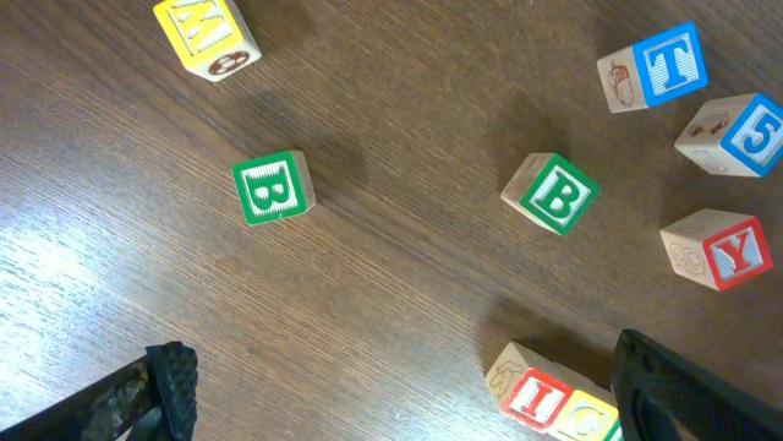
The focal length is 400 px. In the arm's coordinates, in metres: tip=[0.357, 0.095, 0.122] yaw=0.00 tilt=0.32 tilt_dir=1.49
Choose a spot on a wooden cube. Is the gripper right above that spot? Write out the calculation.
Wooden cube: pixel (713, 240)
Spot straight below the gripper: (383, 249)
Gap right in the image ≈ 0.167 m
Gap up in the image ≈ 0.011 m
Image right, in the arm's axes = (cos(yaw), sin(yaw)) = (cos(0.00), sin(0.00)) = (1.000, 0.000)
Image up, in the arm's axes = (-sin(yaw), cos(yaw)) = (0.000, 1.000)
Move = gap right × image right + gap up × image up = 0.167 × (1.000, 0.000) + 0.011 × (0.000, 1.000) = (0.167, 0.011) m
Target = tip + move = (0.357, 0.095) + (0.167, 0.011) = (0.524, 0.106) m
Length of the move = √(0.167² + 0.011²) = 0.167 m
Lined up (within 0.02 m)? 0.167 ≥ 0.02, so no
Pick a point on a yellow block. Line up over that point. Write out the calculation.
Yellow block: pixel (585, 420)
Spot straight below the gripper: (383, 249)
Gap right in the image ≈ 0.109 m
Gap up in the image ≈ -0.089 m
Image right, in the arm's axes = (cos(yaw), sin(yaw)) = (cos(0.00), sin(0.00)) = (1.000, 0.000)
Image up, in the arm's axes = (-sin(yaw), cos(yaw)) = (0.000, 1.000)
Move = gap right × image right + gap up × image up = 0.109 × (1.000, 0.000) + (-0.089) × (0.000, 1.000) = (0.109, -0.089) m
Target = tip + move = (0.357, 0.095) + (0.109, -0.089) = (0.466, 0.006) m
Length of the move = √(0.109² + (-0.089)²) = 0.141 m
Lined up already (within 0.02 m)? 0.141 ≥ 0.02, so no
